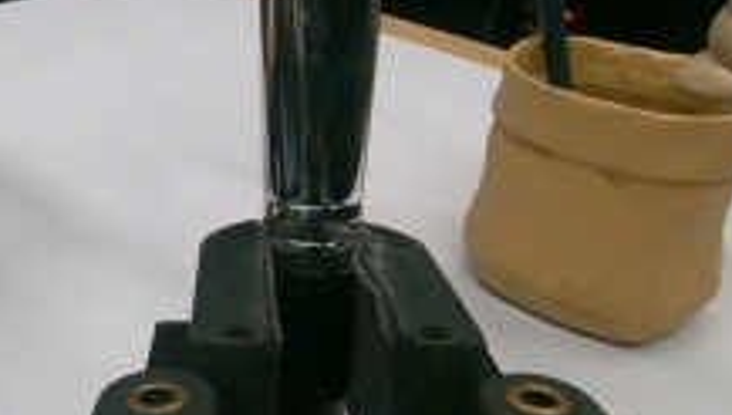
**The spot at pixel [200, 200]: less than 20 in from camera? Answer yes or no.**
Yes.

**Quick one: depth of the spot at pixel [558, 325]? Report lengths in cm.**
25.8 cm.

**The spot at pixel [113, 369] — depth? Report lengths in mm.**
210 mm.

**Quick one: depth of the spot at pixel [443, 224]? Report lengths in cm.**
31.0 cm.

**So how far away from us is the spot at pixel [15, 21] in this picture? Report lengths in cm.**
47.3 cm.

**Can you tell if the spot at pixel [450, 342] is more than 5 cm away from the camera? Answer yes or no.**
Yes.

